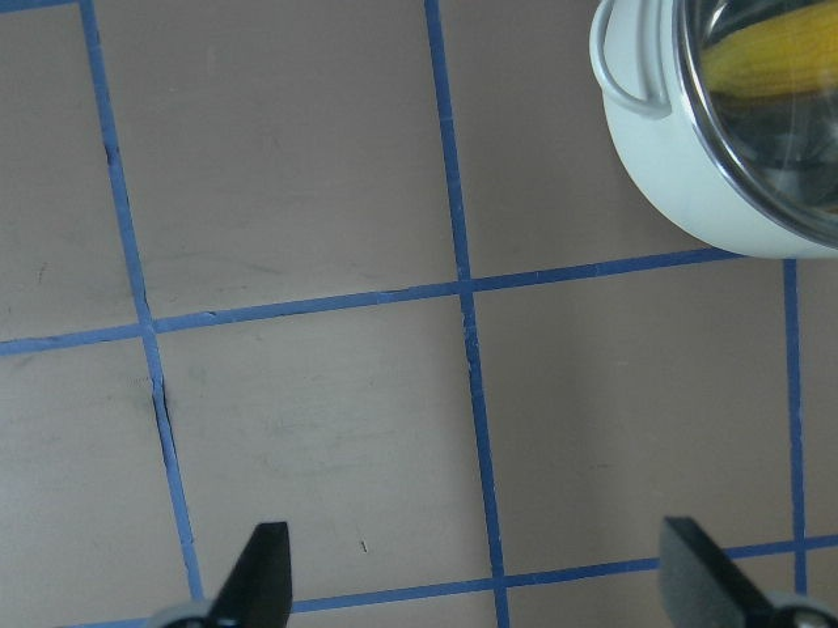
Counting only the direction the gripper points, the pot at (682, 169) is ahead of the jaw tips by 19.0 centimeters.
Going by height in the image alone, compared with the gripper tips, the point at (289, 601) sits lower.
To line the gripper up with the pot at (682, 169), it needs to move 13.3 centimeters to the right.
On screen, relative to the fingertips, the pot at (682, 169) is higher.
